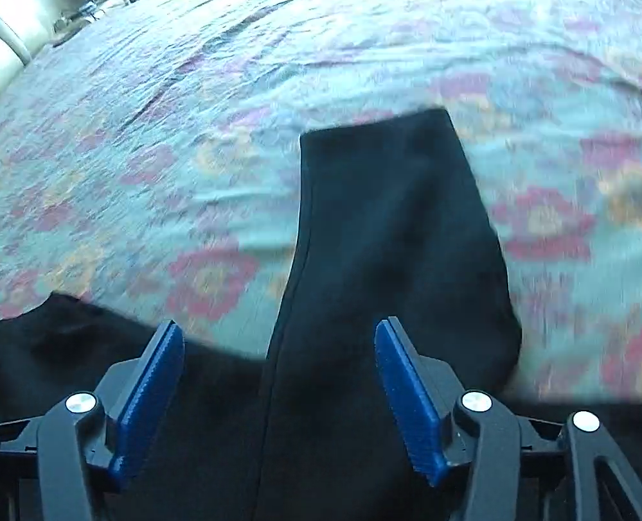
In this image, is the pants at pixel 403,260 over 300 mm away from the camera? True or false?
=> False.
What depth would a depth sensor at the camera report for pixel 617,208, in millimeters? No need to be exact.
=> 219 mm.
What's the depth to pixel 542,94, in millimeters? No need to be exact.
=> 297 mm.
